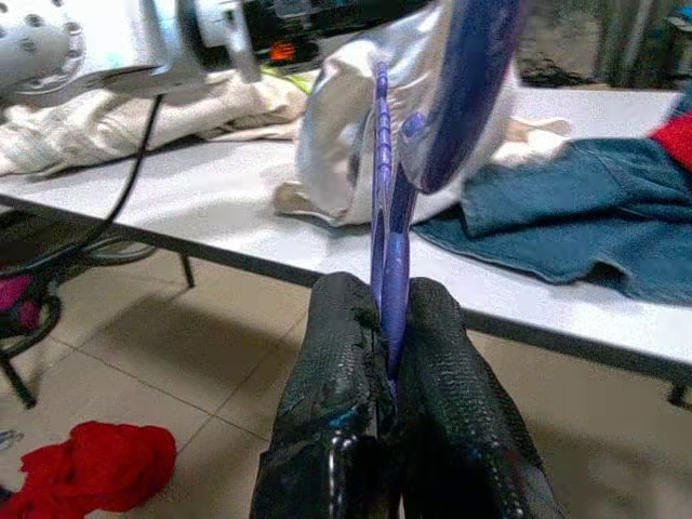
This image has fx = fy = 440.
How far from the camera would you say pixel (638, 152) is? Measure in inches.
About 14.2 inches
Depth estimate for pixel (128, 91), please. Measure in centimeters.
About 24.3 centimeters
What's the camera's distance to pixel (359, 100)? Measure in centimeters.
About 26.0 centimeters
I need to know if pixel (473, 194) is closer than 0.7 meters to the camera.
Yes
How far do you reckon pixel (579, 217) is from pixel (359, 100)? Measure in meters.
About 0.191 meters
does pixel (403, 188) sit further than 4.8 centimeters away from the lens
Yes
